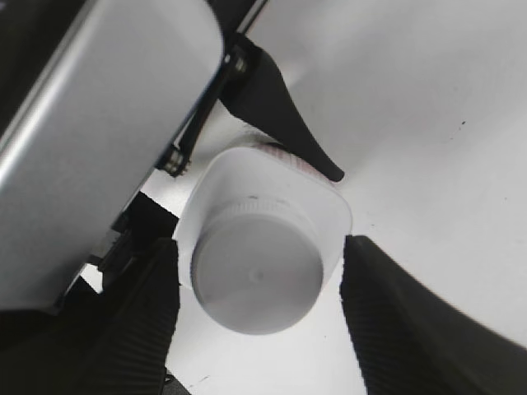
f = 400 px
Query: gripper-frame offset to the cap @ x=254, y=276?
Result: 0.2 cm left, 0.3 cm down, 0.1 cm back
